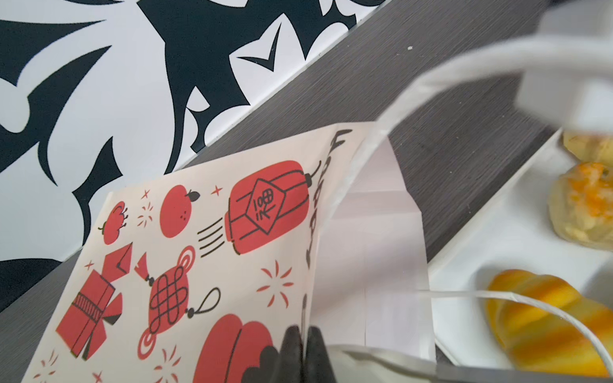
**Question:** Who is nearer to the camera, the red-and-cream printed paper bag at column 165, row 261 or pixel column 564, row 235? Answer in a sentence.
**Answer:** Looking at the red-and-cream printed paper bag at column 165, row 261 and pixel column 564, row 235, the camera sits closer to the red-and-cream printed paper bag at column 165, row 261.

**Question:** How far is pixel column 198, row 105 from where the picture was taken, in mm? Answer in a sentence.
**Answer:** Pixel column 198, row 105 has a depth from the camera of 404 mm.

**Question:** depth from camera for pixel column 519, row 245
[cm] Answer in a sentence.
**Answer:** The z-distance from the camera to pixel column 519, row 245 is 24.0 cm.

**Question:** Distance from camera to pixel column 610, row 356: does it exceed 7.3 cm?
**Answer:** yes

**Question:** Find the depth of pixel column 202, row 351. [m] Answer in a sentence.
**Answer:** Relative to the camera, pixel column 202, row 351 sits at a depth of 0.122 m.

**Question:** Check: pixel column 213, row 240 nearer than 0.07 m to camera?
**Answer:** no

